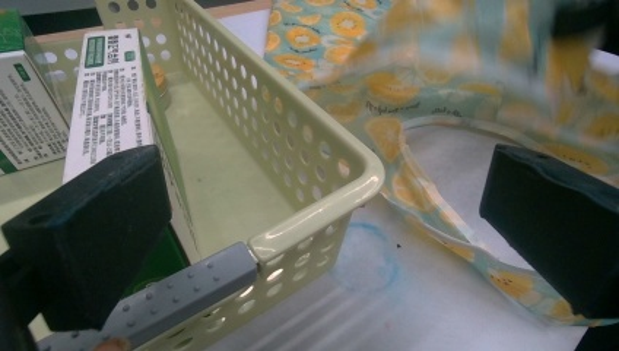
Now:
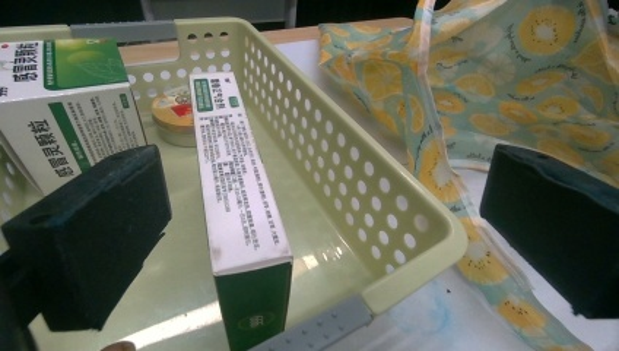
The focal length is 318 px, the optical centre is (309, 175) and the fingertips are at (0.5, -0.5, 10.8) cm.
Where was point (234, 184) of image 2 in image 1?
[108, 135]
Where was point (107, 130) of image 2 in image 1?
[9, 108]
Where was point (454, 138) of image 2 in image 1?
[419, 97]
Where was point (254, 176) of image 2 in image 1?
[134, 126]
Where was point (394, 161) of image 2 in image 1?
[315, 105]
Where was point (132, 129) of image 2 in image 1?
[41, 105]
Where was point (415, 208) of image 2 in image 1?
[336, 153]
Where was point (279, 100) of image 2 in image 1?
[211, 64]
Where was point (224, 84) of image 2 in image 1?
[123, 39]
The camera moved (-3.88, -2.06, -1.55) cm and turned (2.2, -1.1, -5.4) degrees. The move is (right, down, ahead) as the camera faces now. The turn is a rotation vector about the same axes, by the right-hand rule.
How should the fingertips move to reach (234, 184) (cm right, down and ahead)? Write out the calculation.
In image 1: (108, 135)
Lens distortion: small
Corrected for the turn = (108, 135) rotated by (-2.2, 1.1, 5.4) degrees = (121, 130)
Shift in x = 121 - 234 = -113 px
Pixels from centre = 121 - 309 = -188 px
Depth = (focal length * move right - pixels from centre * move ahead) / shift = (318 * (-3.88) - (-188) * (-1.55)) / (-113) = (-1233.84 - 291.4) / (-113) = -1525.24 / (-113) = 13.5 cm
Right of the camera = (x - centre x) * depth / focal length = (234 - 309) * 13.5 / 318 = -3.2 cm
Down from the camera = (y - centre y) * depth / focal length = (184 - 175) * 13.5 / 318 = 0.4 cm
Offset = (right, down, depth) - fingertips = (-3.2, 0.4, 13.5) - (0.5, -0.5, 10.8) = (-3.7, 0.9, 2.7) cm
Is that point where the fingertips would close? no
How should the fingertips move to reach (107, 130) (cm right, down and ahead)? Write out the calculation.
In image 1: (9, 108)
Lens distortion: small
Corrected for the turn = (9, 108) rotated by (-2.2, 1.1, 5.4) degrees = (30, 95)
Shift in x = 30 - 107 = -77 px
Pixels from centre = 30 - 309 = -279 px
Depth = (focal length * move right - pixels from centre * move ahead) / shift = (318 * (-3.88) - (-279) * (-1.55)) / (-77) = (-1233.84 - 432.45) / (-77) = -1666.29 / (-77) = 21.6 cm
Right of the camera ≈ -13.9 cm
Down from the camera ≈ -3.1 cm
Offset = (right, down, depth) - fingertips = (-13.9, -3.1, 21.6) - (0.5, -0.5, 10.8) = (-14.4, -2.6, 10.8) cm
Is that point where the fingertips would close? no
